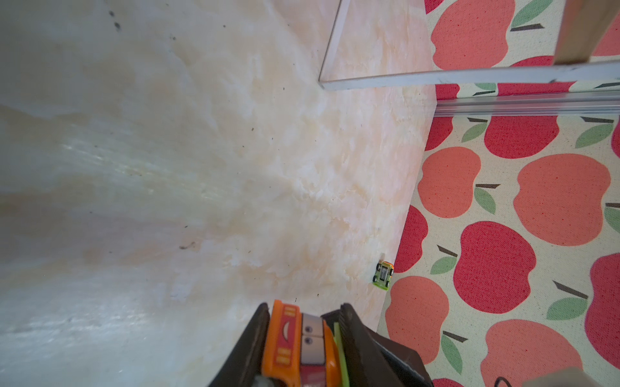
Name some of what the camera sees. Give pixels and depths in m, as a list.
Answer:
- orange-green truck (284, 339): 0.076 m

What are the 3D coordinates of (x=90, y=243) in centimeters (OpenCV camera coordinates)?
(-9.6, 2.3, 9.7)

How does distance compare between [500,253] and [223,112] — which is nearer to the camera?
[223,112]

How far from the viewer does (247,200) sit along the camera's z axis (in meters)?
0.160

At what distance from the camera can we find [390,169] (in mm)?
397

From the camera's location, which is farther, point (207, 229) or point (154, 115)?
point (207, 229)

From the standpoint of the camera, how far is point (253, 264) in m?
0.176

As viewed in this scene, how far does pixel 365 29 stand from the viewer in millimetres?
245

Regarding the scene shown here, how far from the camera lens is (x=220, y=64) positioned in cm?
12.8

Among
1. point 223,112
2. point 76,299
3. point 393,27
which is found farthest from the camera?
point 393,27

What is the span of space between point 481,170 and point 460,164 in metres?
0.046

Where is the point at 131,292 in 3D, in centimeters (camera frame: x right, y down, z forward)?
(-9.1, 5.1, 11.3)

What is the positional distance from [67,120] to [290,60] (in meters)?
0.136

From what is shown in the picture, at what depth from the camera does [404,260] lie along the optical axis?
1.927 feet

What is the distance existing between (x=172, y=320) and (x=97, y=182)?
87 mm

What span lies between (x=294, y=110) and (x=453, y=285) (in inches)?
22.17

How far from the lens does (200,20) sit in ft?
0.380

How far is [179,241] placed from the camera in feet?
0.418
